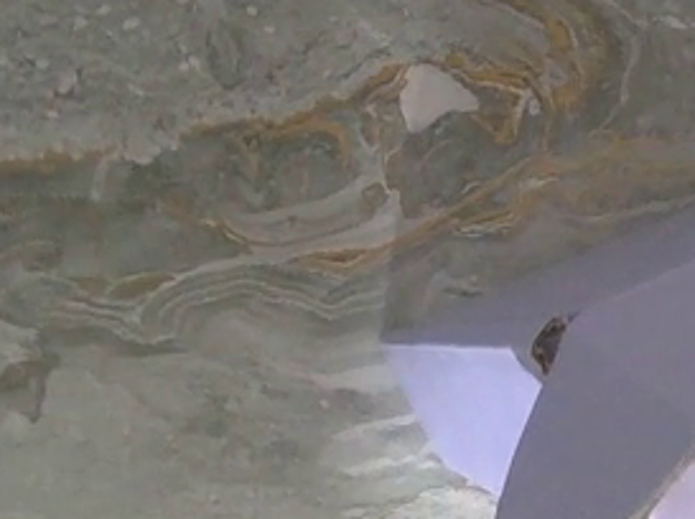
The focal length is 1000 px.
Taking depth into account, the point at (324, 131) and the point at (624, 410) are 0.17 m apart.
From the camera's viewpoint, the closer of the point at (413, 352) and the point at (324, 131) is the point at (413, 352).
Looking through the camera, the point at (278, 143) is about 0.27 m away.
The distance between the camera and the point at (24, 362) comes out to 0.26 m.
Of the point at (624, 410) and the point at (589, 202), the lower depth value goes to the point at (624, 410).
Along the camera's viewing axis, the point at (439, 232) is 0.28 m out.
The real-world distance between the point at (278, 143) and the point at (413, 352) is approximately 0.07 m.
